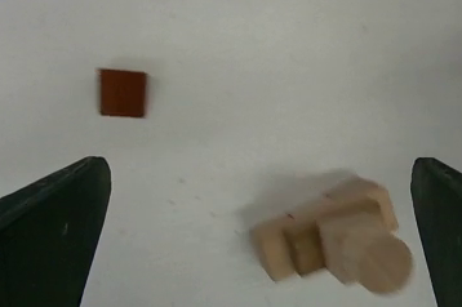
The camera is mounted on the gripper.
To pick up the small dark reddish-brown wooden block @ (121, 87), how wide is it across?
Roughly 2.9 centimeters.

